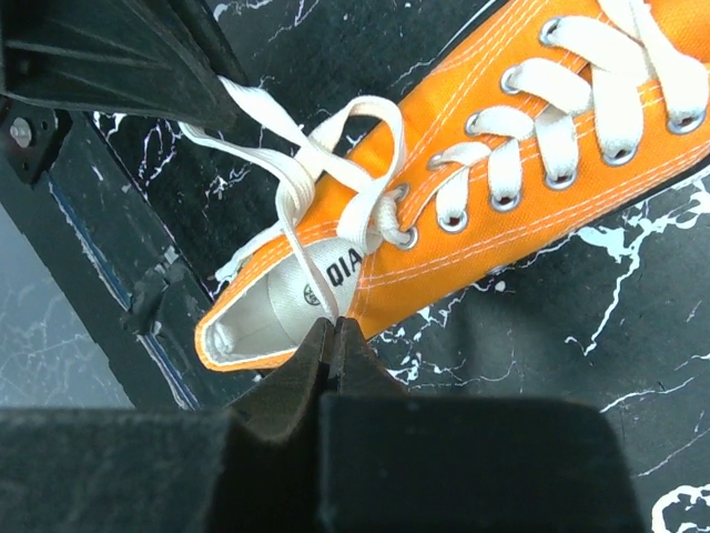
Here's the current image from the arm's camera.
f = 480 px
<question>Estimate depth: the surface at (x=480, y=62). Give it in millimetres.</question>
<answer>About 156 mm.</answer>
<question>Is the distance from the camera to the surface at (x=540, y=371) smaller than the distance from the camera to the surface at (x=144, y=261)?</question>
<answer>Yes.</answer>
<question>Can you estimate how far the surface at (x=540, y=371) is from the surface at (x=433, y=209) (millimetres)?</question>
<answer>About 99 mm.</answer>
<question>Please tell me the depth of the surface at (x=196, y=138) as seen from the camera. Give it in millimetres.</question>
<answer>About 204 mm.</answer>
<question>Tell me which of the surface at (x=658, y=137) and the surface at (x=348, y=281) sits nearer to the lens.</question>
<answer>The surface at (x=658, y=137).</answer>
